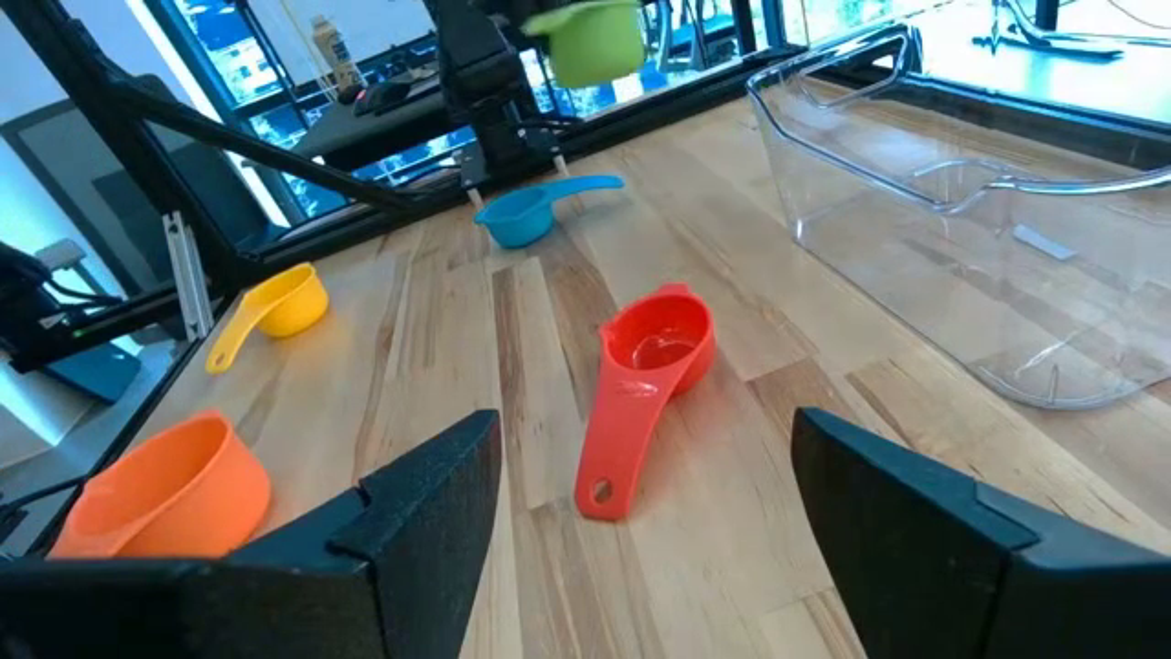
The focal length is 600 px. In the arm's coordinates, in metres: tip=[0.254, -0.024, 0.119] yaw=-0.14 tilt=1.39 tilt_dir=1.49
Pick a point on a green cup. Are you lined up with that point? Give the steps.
Green cup: pixel (591, 30)
Going straight down, the gripper lands: below the picture
Gap right in the picture ≈ -0.005 m
Gap up in the picture ≈ 0.398 m
Picture right, in the arm's axes = (cos(yaw), sin(yaw)) = (cos(-0.14), sin(-0.14)) = (0.990, -0.140)
Picture up, in the arm's axes = (-sin(yaw), cos(yaw)) = (0.140, 0.990)
Move = gap right × picture right + gap up × picture up = -0.005 × (0.990, -0.140) + 0.398 × (0.140, 0.990) = (0.051, 0.395) m
Target = tip + move = (0.254, -0.024) + (0.051, 0.395) = (0.305, 0.371) m
Length of the move = √(0.051² + 0.395²) = 0.398 m
Lined up (within 0.02 m)? 0.398 ≥ 0.02, so no
